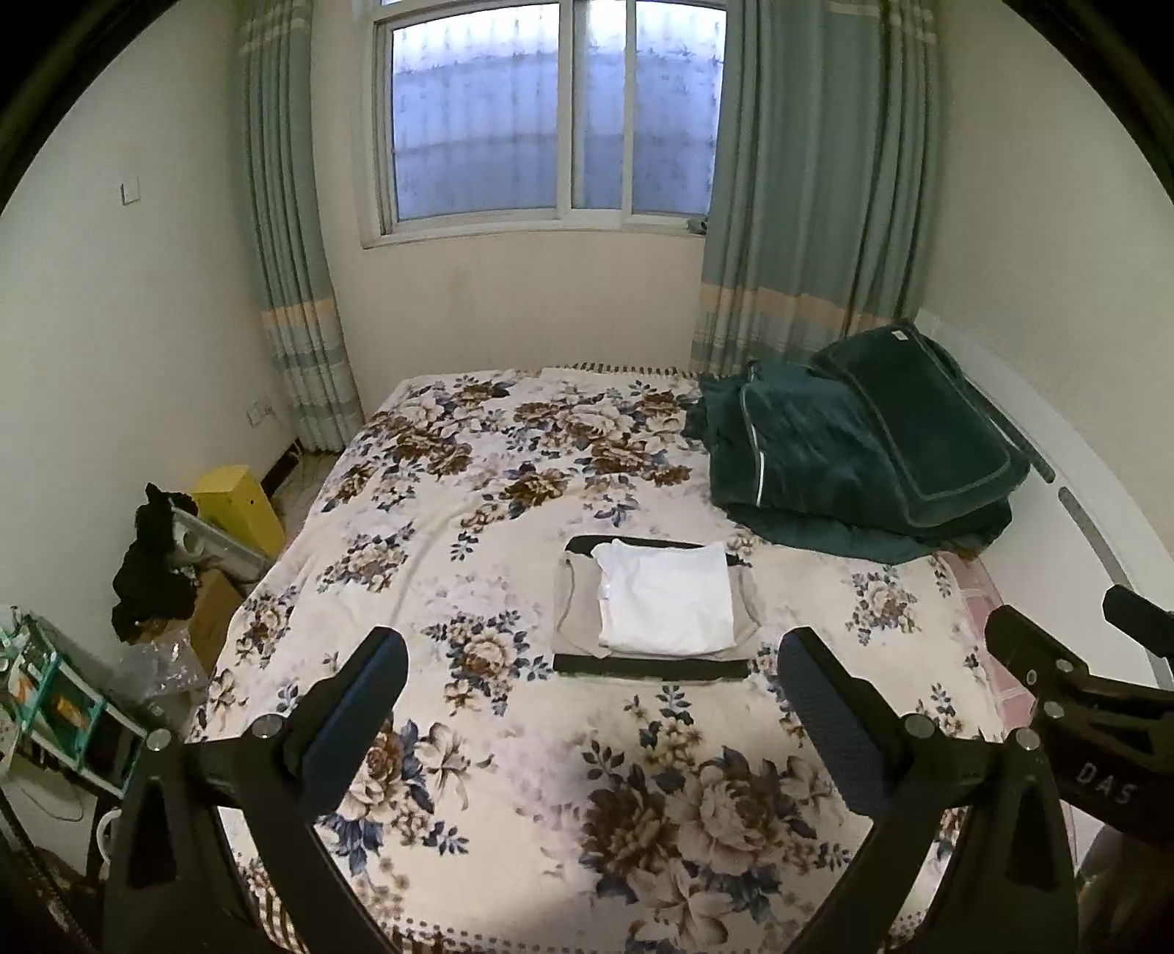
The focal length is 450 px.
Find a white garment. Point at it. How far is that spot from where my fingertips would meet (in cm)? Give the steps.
Where the fingertips would meet: pixel (598, 612), depth ≈ 13.1 cm
White garment: pixel (666, 601), depth ≈ 73.2 cm
Ahead = object depth - fingertip depth = 73.2 - 13.1 = 60.1 cm
Right of the fingertips ≈ 11.3 cm
Down from the fingertips ≈ 14.3 cm
Total distance = √(ahead² + right² + down²) = √(60.1² + 11.3² + 14.3²) = 62.8 cm
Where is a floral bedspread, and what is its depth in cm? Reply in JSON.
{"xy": [519, 806], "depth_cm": 57.2}
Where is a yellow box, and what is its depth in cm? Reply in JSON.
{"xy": [230, 498], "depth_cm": 120.6}
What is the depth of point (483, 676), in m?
0.754
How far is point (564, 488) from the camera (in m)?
1.163
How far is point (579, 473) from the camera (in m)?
1.212
